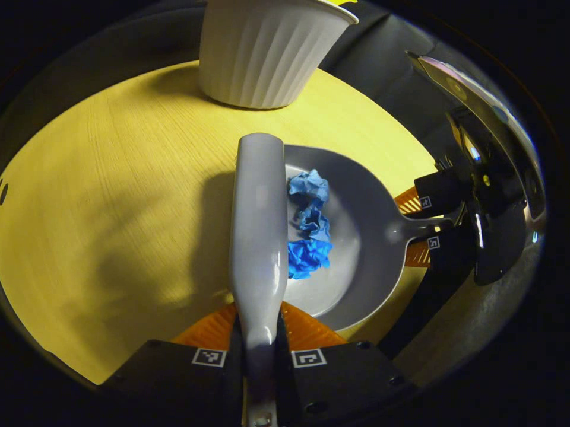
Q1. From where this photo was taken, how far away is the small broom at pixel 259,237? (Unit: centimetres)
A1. 11.1 cm

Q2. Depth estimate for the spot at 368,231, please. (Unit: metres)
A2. 0.200 m

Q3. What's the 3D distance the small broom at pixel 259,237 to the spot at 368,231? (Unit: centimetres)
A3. 14.1 cm

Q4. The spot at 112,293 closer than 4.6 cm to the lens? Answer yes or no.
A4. No

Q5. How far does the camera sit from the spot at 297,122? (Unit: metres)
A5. 0.267 m

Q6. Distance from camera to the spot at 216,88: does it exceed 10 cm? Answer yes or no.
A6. Yes

